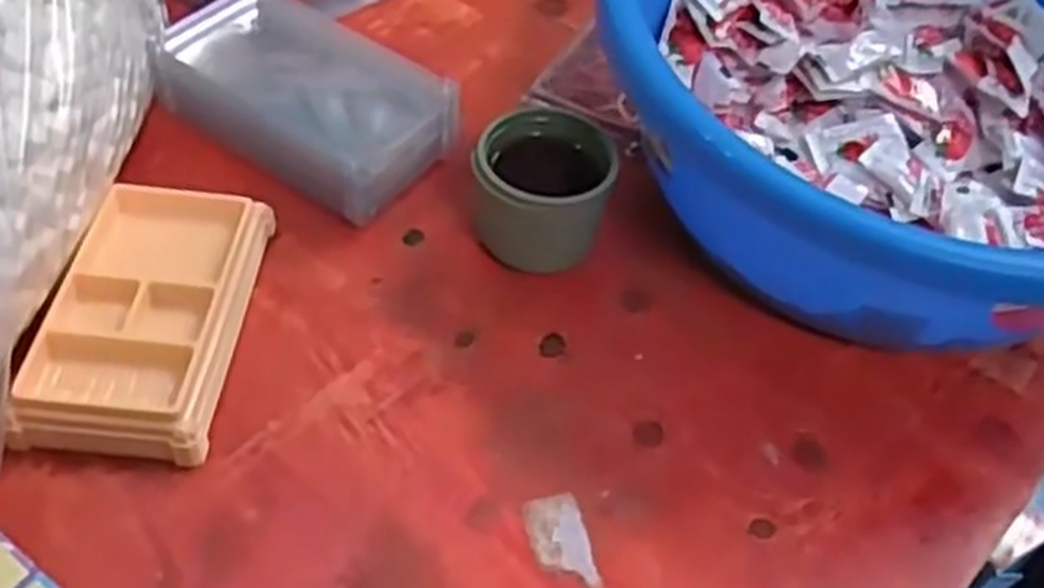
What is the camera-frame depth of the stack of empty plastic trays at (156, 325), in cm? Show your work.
Opposite edges: (181, 190), (102, 453)
Physical span across the view ~ 12.4 cm
Span in pixels = sqrt((181 - 102)**2 + (453 - 190)**2) = 275 px
Focal length ~ 1010 px
Depth = focal length * physical span / span in pixels = 1010 * 12.4 / 275 = 45.5 cm
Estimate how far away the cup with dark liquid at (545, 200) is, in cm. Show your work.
Opposite edges: (541, 107), (541, 272)
Physical span across the view ~ 8.1 cm
Span in pixels = 272 - 107 = 165 px
Depth = focal length * physical span / span in pixels = 1010 * 8.1 / 165 = 49.6 cm
